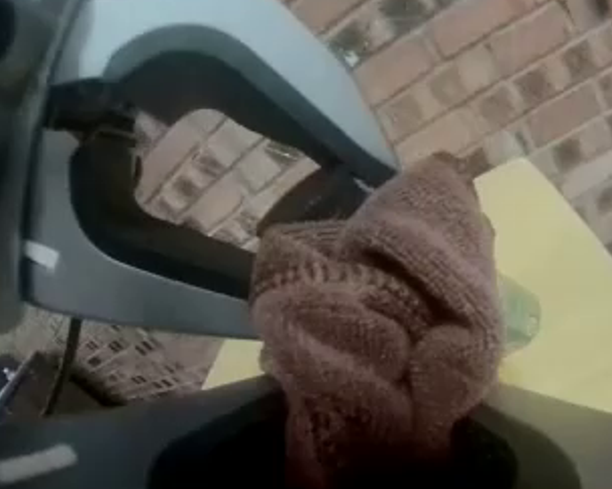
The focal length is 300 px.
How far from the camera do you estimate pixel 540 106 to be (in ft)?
1.035

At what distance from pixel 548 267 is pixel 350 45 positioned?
35.1 centimetres

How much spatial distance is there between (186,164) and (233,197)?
10.0 cm

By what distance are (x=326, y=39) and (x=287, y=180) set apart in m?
0.225

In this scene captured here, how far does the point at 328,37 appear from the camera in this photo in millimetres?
348

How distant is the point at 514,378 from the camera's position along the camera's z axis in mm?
181

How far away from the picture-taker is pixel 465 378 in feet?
0.208

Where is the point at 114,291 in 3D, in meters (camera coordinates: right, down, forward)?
(-0.055, 0.014, 0.083)

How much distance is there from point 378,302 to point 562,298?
22.0 centimetres

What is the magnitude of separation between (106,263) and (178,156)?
1.633ft

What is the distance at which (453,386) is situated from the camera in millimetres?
64

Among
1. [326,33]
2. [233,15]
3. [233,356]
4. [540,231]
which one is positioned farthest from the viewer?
[233,356]

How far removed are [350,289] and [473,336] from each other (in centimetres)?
3.1

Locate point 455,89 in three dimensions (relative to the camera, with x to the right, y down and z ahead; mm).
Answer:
(193, -207, 341)

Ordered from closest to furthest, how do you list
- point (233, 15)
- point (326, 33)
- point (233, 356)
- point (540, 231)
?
point (233, 15), point (540, 231), point (326, 33), point (233, 356)

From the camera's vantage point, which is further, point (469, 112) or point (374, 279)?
point (469, 112)

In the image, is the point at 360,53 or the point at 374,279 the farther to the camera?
the point at 360,53

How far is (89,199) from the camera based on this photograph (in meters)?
0.081

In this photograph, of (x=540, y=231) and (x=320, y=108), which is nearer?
(x=320, y=108)

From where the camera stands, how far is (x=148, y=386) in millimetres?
1296

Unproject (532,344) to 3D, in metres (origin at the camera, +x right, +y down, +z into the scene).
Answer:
(0.166, 0.080, 0.186)

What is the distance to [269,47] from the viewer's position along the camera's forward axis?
0.075m

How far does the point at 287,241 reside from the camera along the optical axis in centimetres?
8.7
